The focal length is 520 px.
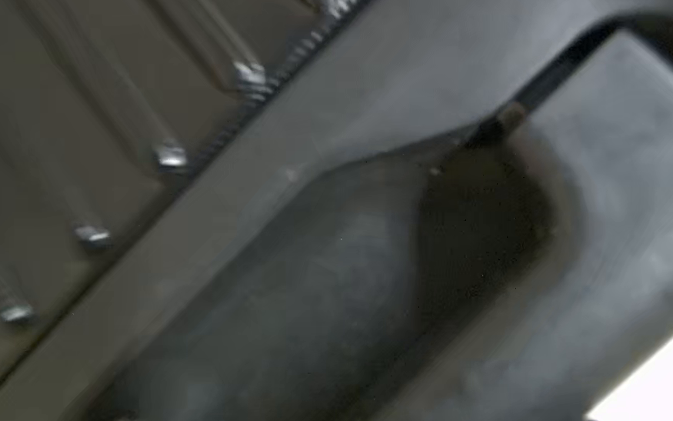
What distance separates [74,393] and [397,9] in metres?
0.080

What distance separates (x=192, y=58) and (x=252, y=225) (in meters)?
0.029

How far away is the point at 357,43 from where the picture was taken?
8.0cm

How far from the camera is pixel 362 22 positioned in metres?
0.080

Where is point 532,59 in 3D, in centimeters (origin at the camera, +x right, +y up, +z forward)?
(3.0, 2.2, 7.6)

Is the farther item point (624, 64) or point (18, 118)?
point (18, 118)

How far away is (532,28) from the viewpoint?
0.075 m

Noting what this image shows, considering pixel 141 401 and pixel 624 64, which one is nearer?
pixel 624 64

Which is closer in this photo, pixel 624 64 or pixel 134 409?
pixel 624 64

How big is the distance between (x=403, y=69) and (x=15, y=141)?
71 mm

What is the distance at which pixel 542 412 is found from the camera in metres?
0.081

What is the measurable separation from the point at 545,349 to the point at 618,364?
12 millimetres

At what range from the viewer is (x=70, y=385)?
9.2cm

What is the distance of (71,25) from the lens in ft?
0.305

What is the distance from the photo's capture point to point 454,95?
79mm

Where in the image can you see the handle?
[545, 311]

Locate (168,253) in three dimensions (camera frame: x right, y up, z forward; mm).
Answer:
(-28, -6, 88)

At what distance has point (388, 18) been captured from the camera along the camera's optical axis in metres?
0.079
